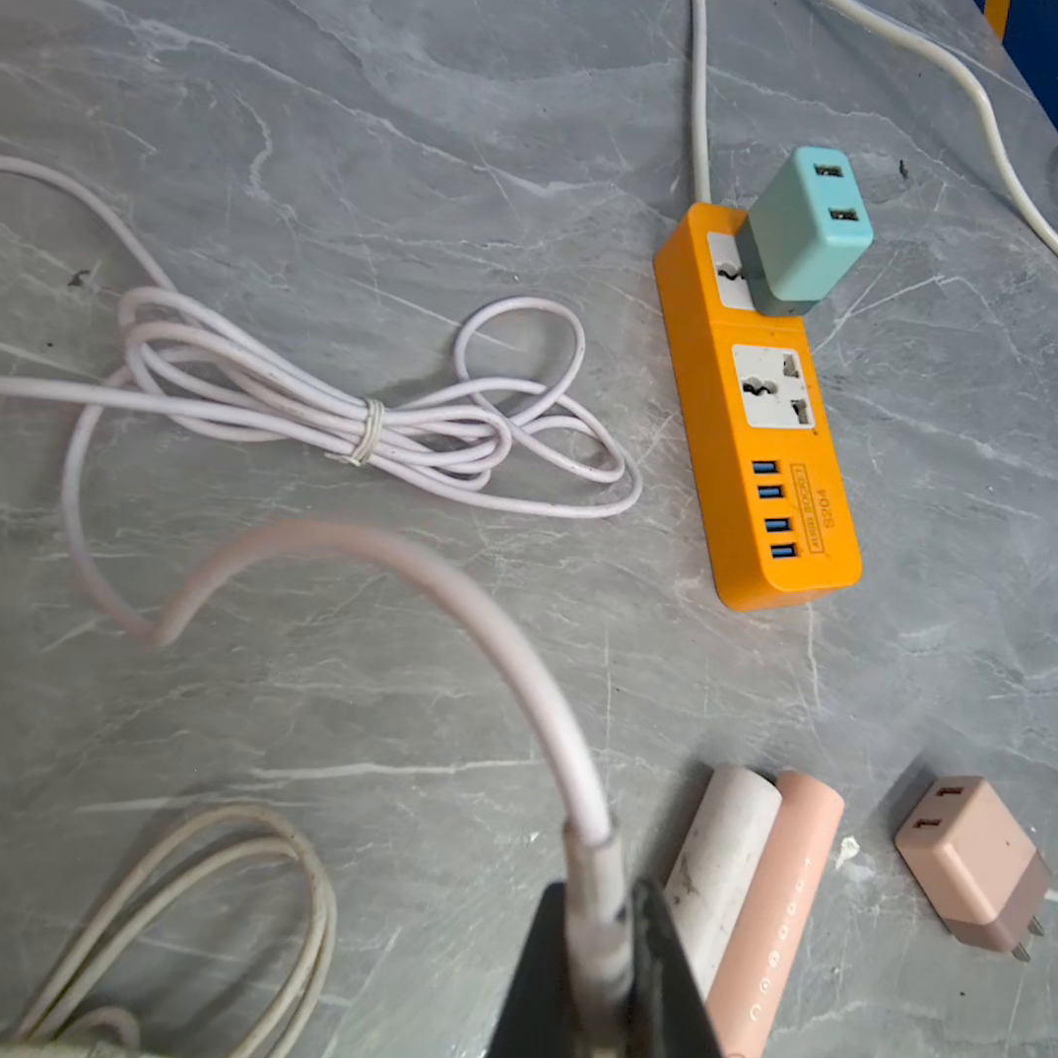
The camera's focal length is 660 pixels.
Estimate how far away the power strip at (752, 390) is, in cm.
26.0
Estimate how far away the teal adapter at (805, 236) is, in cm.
25.8
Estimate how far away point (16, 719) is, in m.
0.173
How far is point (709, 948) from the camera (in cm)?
20.4
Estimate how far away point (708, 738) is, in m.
0.247
